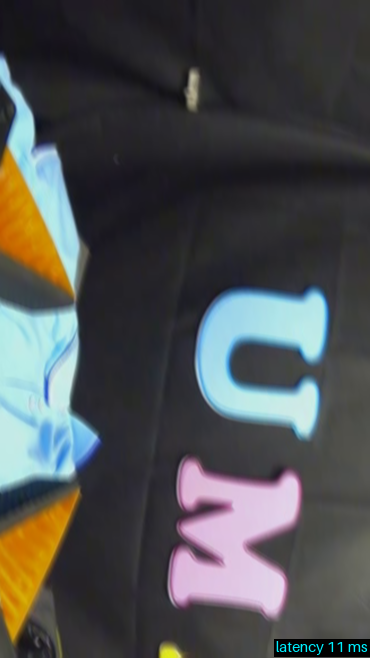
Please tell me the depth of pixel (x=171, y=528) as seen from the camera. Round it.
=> 80cm.
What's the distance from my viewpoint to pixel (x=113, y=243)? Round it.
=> 101cm.
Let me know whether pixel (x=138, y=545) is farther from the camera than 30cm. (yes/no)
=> Yes.
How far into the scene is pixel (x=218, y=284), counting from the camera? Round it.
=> 92cm.
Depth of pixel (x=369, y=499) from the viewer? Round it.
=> 75cm.
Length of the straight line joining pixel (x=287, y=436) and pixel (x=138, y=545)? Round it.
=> 50cm.
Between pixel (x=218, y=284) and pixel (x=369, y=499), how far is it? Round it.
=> 71cm.
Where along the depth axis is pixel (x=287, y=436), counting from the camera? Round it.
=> 81cm.
